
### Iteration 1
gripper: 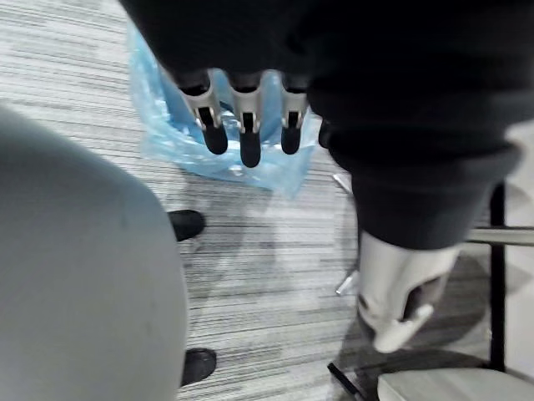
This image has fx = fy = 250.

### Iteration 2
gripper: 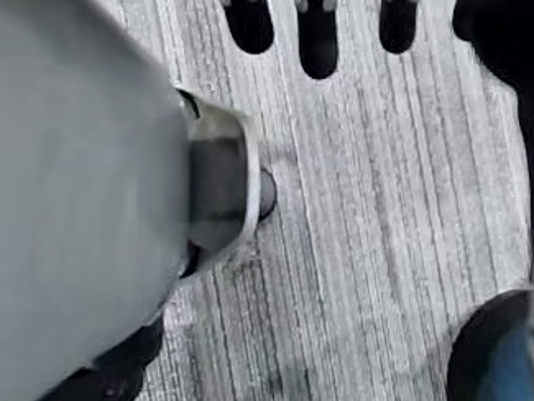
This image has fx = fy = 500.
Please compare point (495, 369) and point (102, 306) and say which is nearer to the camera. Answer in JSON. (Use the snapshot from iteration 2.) {"result": "point (102, 306)"}
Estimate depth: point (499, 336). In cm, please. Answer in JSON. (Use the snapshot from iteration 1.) {"result_cm": 80.6}
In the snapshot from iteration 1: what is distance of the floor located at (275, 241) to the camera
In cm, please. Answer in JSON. {"result_cm": 61.6}
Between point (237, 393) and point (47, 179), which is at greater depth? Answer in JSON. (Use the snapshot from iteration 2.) {"result": "point (237, 393)"}
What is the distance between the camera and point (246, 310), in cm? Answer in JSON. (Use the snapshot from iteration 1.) {"result_cm": 58.4}
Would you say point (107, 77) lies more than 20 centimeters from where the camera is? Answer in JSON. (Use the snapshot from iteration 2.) {"result": false}
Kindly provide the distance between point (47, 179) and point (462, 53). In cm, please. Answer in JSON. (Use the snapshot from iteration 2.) {"result_cm": 44.1}
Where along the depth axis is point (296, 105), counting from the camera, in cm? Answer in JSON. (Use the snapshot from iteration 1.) {"result_cm": 14.0}
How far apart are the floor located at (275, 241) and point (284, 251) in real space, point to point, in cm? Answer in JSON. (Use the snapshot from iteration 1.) {"result_cm": 3.2}
